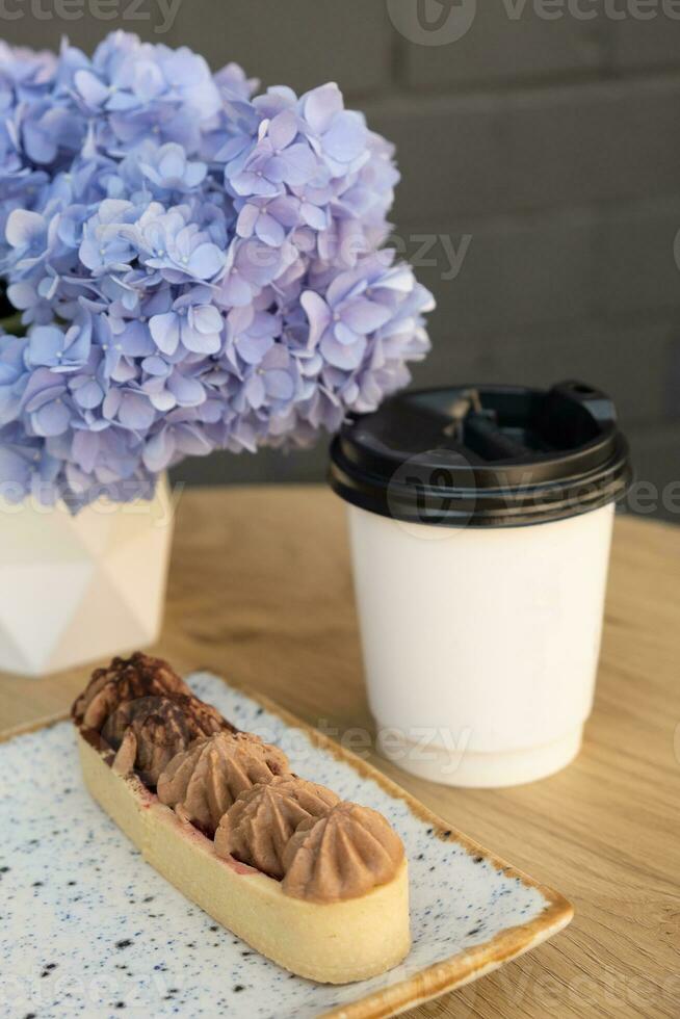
[request] The length of the black plastic cup lid is what? I need it in meters.
[reply] 0.088 meters
[request] What's the overall length of the takeaway coffee cup near (482, 572)? I need it in meters.
[reply] 0.119 meters
[request] The takeaway coffee cup near (482, 572) width? I need it in meters.
[reply] 0.075 meters
[request] I'm curious how long the piped cream swirl near (217, 776) is. I need it in meters.
[reply] 0.035 meters
[request] Can the hand, opened 0.1 meters, get around the tart pastry? Reply YES or NO.
[reply] YES
[request] what is distance of the pastry shortcrust base to the camera
I need it in meters.
[reply] 0.500 meters
